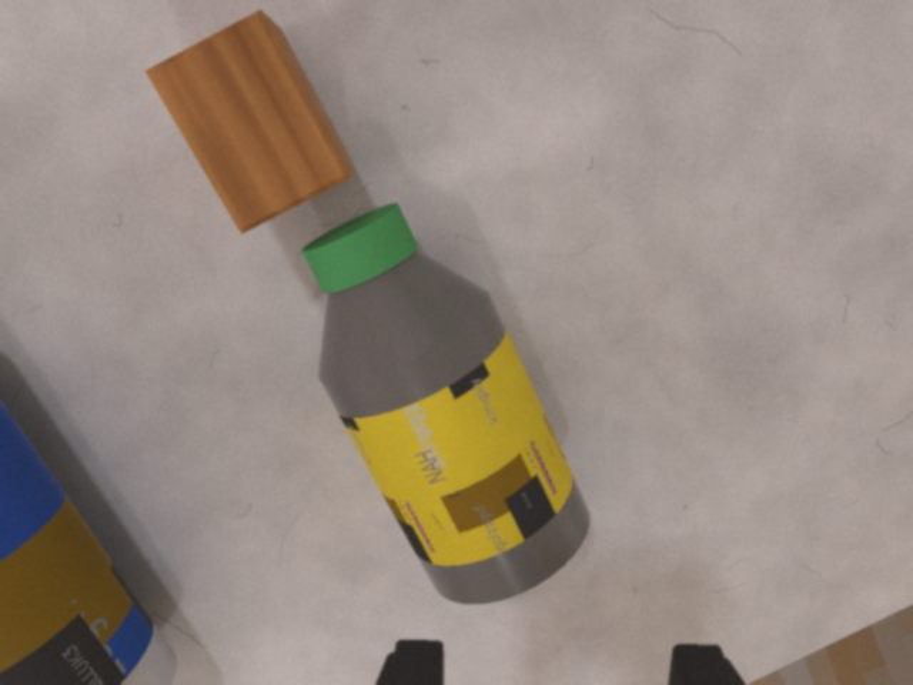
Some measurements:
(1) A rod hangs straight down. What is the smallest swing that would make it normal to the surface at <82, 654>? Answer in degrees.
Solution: 49°.
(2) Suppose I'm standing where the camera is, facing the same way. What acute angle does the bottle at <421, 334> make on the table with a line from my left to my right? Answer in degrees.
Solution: 65°.
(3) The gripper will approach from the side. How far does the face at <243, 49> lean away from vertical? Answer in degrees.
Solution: 90°.
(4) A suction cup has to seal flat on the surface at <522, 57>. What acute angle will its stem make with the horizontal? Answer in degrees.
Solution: 90°.
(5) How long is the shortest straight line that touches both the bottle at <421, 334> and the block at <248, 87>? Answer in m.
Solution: 0.012 m.
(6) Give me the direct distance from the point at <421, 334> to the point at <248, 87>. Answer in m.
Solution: 0.074 m.
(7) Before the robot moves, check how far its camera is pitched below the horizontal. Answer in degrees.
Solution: 73°.
